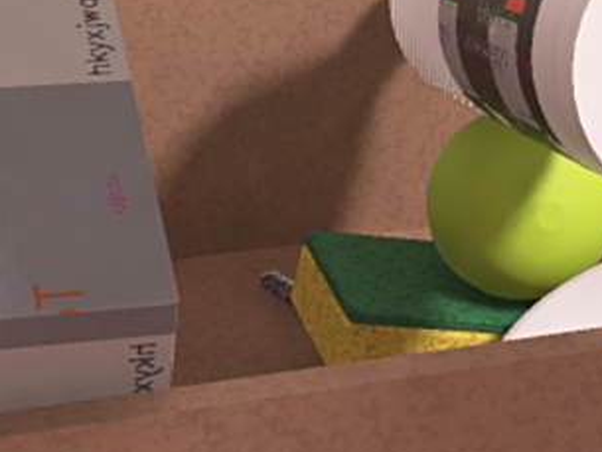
Input: What is the distance between the camera and the box at [8, 68]? (in centimetres) A rough figure will do. Spell it out.
Output: Fifty-four centimetres
Input: What is the distance between the camera and pixel [435, 275]? (in centimetres) A rough figure will do. Spell it out.
Output: Eighty centimetres
Input: What is the distance between the camera and pixel [257, 218]? (in centimetres) A rough figure will do. Spell it out.
Output: Ninety-two centimetres
Input: What is the distance between the camera and pixel [306, 206]? (in centimetres) A rough figure will do. Spell it out.
Output: Ninety-three centimetres
Input: What is the distance between the camera and pixel [214, 220]? (in centimetres) A rough figure will do. Spell it out.
Output: Ninety-two centimetres
Input: What is the distance between the camera and pixel [575, 324]? (in centimetres) A rough figure will do. Spell it out.
Output: Seventy-six centimetres
